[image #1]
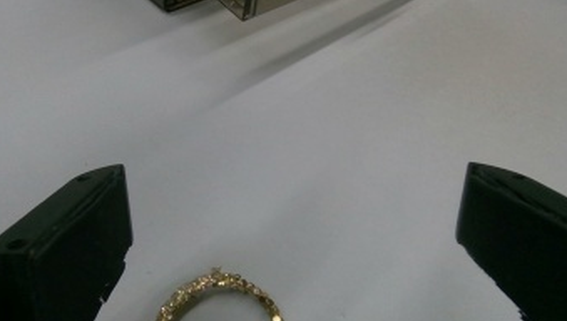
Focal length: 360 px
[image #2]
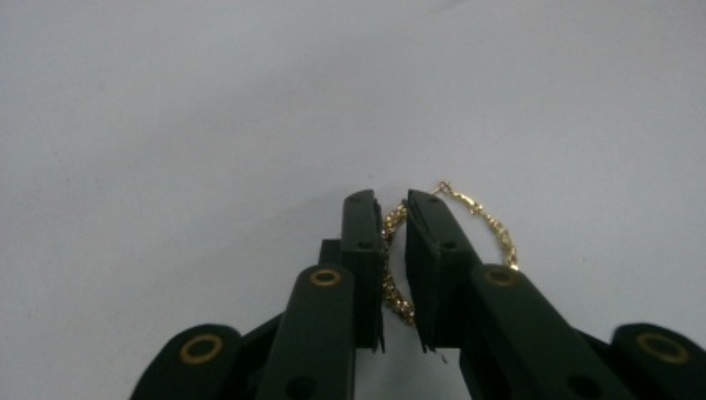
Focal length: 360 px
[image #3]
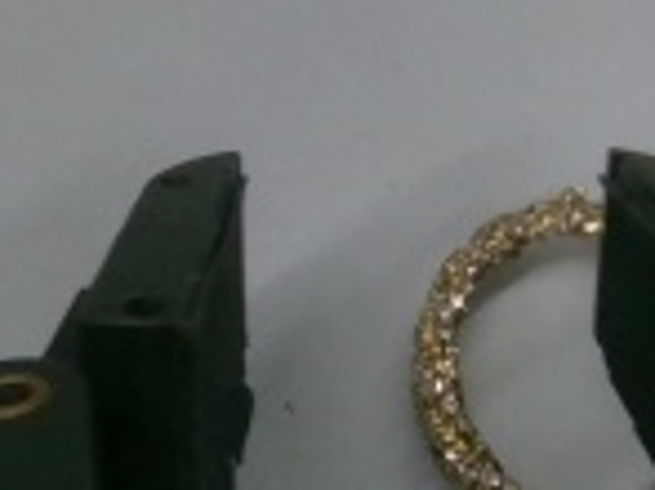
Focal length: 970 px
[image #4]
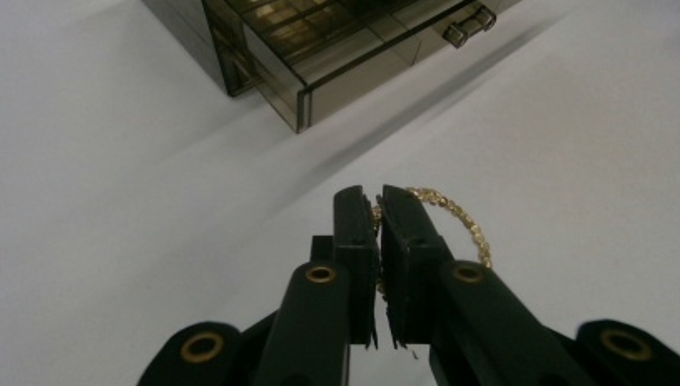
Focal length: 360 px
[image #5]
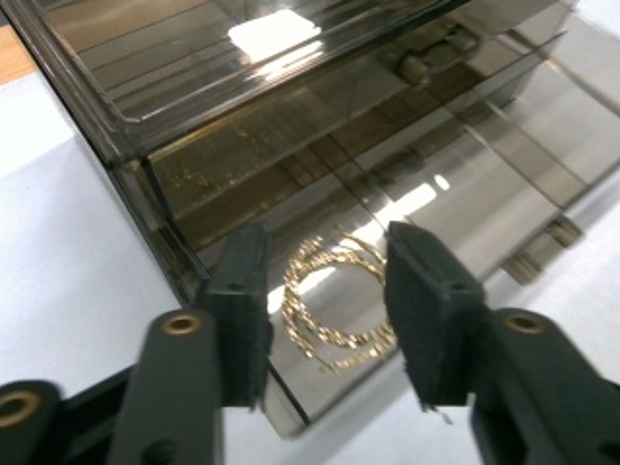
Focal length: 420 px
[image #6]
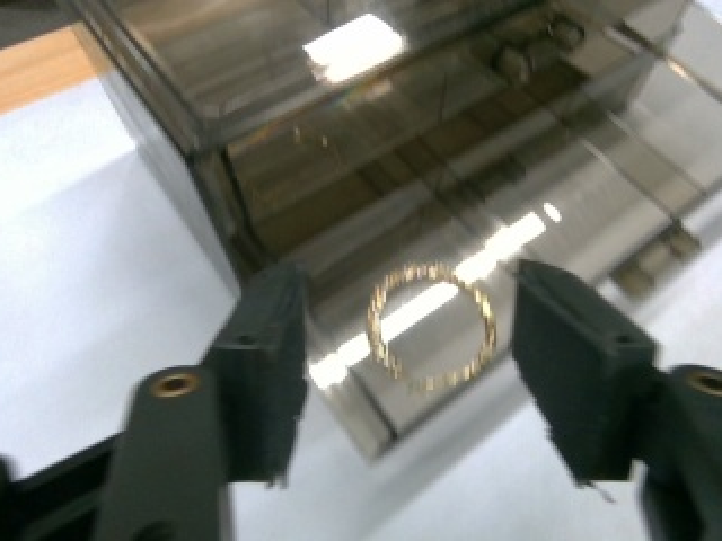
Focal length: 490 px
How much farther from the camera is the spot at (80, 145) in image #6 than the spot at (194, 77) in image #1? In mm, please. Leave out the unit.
58

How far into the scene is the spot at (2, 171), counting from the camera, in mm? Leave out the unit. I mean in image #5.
218

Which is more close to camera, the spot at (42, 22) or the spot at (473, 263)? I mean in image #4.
spot at (473, 263)

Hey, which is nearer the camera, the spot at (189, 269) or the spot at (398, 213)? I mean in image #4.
spot at (398, 213)

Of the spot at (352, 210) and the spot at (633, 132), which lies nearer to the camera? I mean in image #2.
spot at (352, 210)

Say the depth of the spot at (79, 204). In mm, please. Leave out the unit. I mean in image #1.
68

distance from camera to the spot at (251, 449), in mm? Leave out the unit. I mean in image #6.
76

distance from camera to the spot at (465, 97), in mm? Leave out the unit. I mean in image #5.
203

